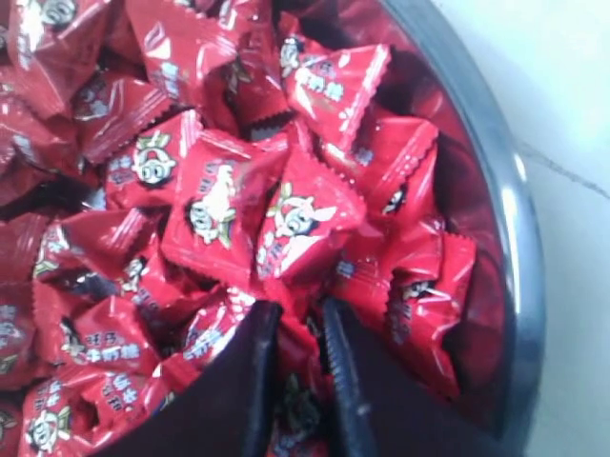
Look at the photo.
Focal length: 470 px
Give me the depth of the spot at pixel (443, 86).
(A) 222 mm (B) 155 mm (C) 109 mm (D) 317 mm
C
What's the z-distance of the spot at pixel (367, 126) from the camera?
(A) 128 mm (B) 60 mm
A
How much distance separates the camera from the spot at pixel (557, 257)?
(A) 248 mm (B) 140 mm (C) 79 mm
B
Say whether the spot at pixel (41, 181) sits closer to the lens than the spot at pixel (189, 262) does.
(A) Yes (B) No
B
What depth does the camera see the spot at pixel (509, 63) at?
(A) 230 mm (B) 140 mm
B
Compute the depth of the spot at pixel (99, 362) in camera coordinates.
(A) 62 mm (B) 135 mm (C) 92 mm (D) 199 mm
B
